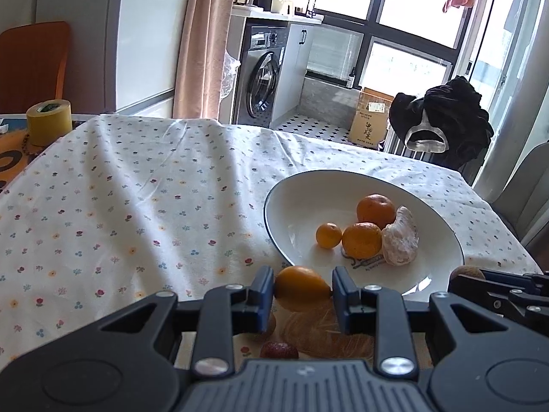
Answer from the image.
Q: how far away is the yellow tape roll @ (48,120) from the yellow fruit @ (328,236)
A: That's roughly 43.6 cm.
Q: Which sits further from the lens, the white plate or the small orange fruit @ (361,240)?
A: I'd go with the white plate.
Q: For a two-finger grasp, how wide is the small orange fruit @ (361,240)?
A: About 3.8 cm across.
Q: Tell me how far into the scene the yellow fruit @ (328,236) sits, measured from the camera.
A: Close to 30.4 cm.
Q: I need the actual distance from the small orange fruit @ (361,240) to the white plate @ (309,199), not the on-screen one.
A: Looks like 8.3 cm.
